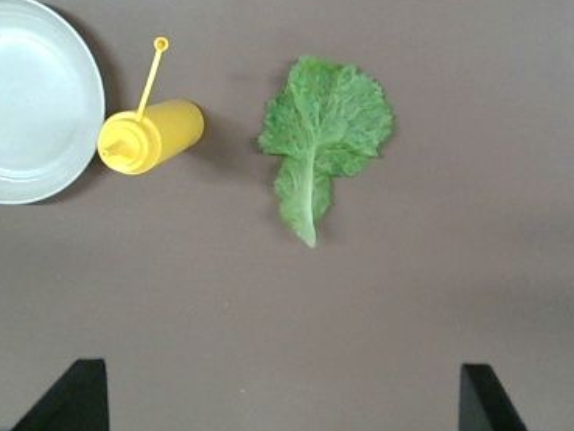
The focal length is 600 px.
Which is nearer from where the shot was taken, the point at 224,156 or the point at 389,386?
the point at 224,156

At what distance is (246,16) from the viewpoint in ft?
1.819

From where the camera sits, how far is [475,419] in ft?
0.437

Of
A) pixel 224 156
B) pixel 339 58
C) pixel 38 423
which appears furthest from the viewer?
pixel 224 156

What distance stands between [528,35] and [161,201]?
0.389m

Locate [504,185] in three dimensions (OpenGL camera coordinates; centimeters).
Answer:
(21.2, 2.9, -57.3)

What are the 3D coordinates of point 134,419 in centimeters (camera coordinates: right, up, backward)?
(-16.2, -21.6, -67.7)

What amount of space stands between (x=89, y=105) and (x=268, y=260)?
230 millimetres

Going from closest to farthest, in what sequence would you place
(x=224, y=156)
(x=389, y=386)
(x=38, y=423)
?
(x=38, y=423) < (x=224, y=156) < (x=389, y=386)

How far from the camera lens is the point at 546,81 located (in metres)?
0.543

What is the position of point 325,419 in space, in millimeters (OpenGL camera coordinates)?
(42, -214, -656)

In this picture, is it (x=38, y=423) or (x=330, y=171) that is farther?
(x=330, y=171)

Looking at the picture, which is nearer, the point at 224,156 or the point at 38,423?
the point at 38,423

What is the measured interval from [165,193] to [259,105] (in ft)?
0.424

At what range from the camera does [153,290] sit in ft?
2.087

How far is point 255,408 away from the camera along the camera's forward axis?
25.99 inches

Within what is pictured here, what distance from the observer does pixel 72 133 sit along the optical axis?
59.2cm

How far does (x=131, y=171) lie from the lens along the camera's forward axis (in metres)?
0.451

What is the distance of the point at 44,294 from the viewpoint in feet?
2.128

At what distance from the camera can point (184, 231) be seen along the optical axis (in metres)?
0.617

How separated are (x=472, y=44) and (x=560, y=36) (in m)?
0.083

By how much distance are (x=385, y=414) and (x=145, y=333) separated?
0.264 m

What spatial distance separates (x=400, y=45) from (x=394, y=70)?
0.024 meters
